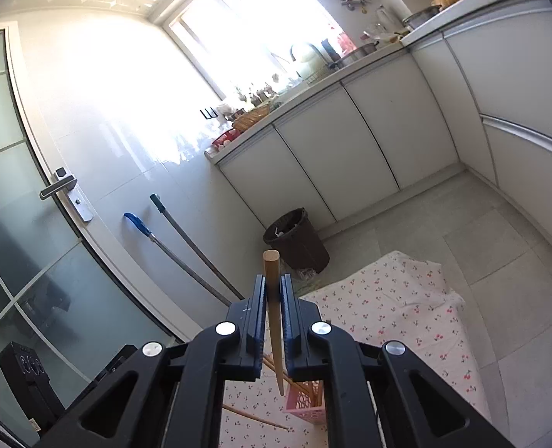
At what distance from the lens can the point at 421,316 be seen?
39.0 centimetres

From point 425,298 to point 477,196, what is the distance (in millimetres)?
796

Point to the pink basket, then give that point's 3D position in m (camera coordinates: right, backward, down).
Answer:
(305, 402), at (0.055, -0.347, 0.331)

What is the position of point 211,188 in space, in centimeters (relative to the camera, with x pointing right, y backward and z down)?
(-33.0, -118.2, -18.3)

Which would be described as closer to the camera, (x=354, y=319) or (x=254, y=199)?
(x=354, y=319)

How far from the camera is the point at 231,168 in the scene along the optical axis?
1.283 metres

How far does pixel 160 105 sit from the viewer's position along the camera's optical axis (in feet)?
3.523

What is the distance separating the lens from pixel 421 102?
87.5 cm

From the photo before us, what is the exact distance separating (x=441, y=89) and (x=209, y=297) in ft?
4.342

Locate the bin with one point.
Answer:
(295,244)

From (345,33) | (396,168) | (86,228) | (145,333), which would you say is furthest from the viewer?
(345,33)

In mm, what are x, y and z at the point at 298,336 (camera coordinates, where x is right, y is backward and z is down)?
(8, -73, 38)

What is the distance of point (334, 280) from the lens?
42.70 inches

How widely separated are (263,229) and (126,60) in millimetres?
1373

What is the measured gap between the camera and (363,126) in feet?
3.344

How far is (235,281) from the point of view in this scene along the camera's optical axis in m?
1.032

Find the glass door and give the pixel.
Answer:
[17, 215]

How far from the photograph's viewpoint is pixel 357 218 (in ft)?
4.230

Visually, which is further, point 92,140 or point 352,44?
point 352,44

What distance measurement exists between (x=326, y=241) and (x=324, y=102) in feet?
2.566
